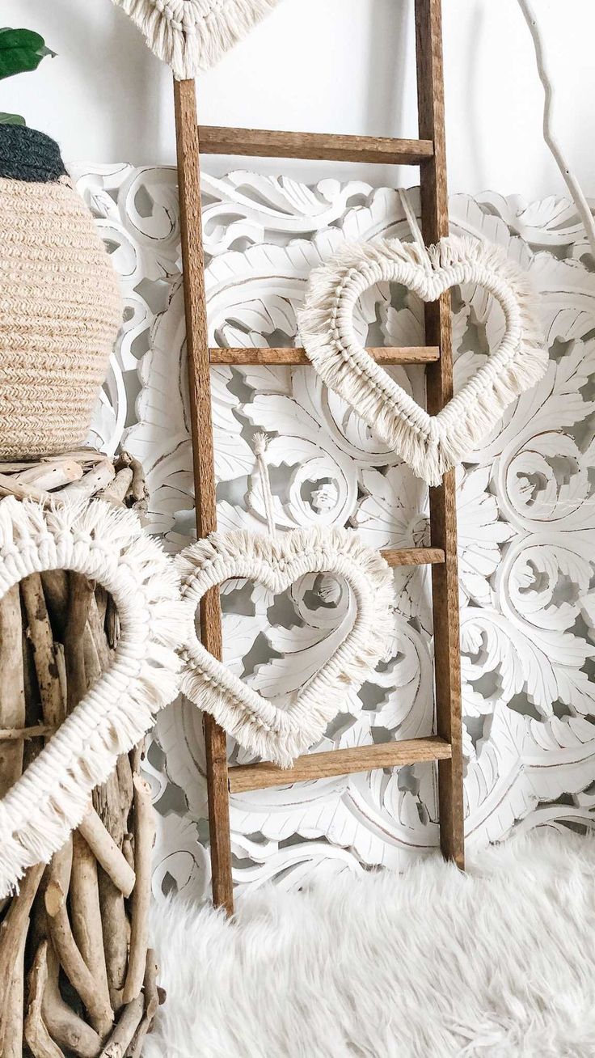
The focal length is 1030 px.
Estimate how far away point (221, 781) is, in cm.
105.5
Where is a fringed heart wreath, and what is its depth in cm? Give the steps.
Position in the image: (278, 577)
Endpoints: (262, 442), (265, 759)
Size in pixels = sqrt((265 - 262)^2 + (759 - 442)^2) = 317 px
Real size ≈ 32.1 cm
Depth = focal length * real size / size in pixels = 1030 * 32.1 / 317 = 104.3 cm
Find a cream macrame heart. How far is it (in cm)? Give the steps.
Position in the image: (429, 285)
Endpoints: (323, 265), (503, 409)
Size in pixels = sqrt((503 - 323)^2 + (409 - 265)^2) = 231 px
Real size ≈ 24.0 cm
Depth = focal length * real size / size in pixels = 1030 * 24.0 / 231 = 107.0 cm
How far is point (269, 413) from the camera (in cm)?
111.0
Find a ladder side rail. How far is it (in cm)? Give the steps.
Position in the image: (205, 467)
Endpoints: (186, 81), (230, 912)
Size in pixels = sqrt((230 - 186)^2 + (912 - 81)^2) = 832 px
Real size ≈ 83.3 cm
Depth = focal length * real size / size in pixels = 1030 * 83.3 / 832 = 103.1 cm
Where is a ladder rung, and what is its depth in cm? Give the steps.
Position in the image: (313, 146)
Endpoints: (199, 140), (432, 153)
Size in pixels = sqrt((432 - 199)^2 + (153 - 140)^2) = 233 px
Real size ≈ 23.7 cm
Depth = focal length * real size / size in pixels = 1030 * 23.7 / 233 = 104.8 cm
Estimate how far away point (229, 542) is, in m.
1.033
